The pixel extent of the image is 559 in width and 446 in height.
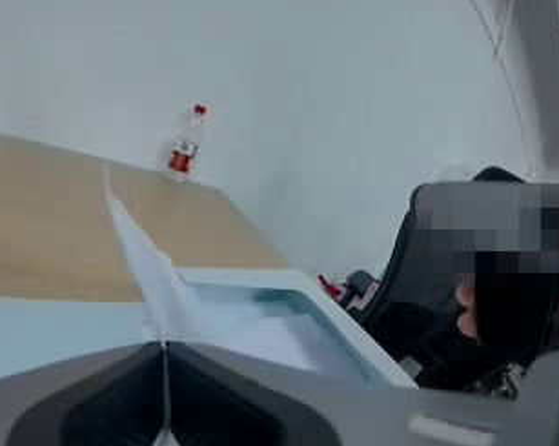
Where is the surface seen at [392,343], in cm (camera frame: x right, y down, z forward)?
(38.1, 37.8, 90.2)

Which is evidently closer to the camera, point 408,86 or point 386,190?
point 408,86

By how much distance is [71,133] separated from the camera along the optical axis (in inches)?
21.80

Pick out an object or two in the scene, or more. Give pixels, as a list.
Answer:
- sheet (133, 250)

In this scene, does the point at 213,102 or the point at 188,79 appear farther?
the point at 213,102

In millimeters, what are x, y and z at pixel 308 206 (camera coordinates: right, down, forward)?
(120, -66, 1180)

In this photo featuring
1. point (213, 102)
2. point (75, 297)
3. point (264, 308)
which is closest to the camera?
point (75, 297)

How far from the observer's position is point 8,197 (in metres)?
0.28

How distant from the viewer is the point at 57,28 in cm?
41.4

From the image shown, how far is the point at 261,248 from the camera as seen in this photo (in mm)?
642

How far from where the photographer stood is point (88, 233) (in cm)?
33.6

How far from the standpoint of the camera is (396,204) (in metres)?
1.56

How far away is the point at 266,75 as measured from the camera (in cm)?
80.9

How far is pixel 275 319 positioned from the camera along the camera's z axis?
35.7 cm

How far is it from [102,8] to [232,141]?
1.748 ft

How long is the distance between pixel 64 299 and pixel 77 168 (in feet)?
1.38

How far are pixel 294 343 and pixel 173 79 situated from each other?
0.69 meters

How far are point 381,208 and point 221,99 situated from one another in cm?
104.5
